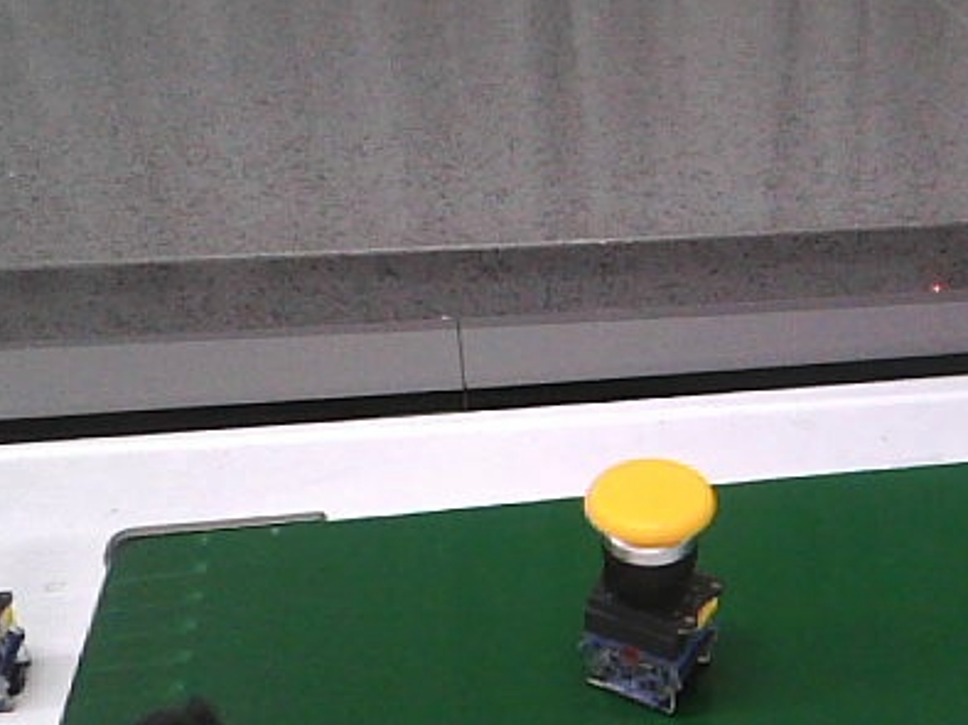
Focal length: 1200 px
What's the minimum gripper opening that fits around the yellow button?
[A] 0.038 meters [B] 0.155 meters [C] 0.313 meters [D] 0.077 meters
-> A
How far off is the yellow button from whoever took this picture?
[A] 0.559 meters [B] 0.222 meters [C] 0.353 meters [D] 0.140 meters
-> C
